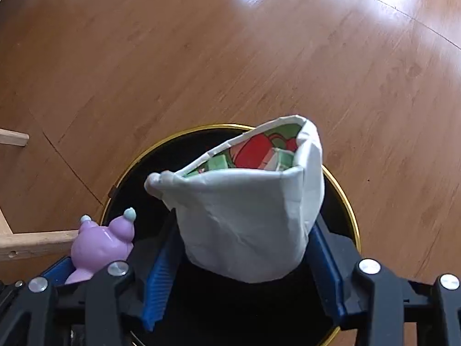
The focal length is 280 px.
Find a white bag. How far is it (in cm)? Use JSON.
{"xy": [246, 222], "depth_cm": 8.8}
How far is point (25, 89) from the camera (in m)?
0.67
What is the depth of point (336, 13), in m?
0.61
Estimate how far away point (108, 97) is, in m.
0.61
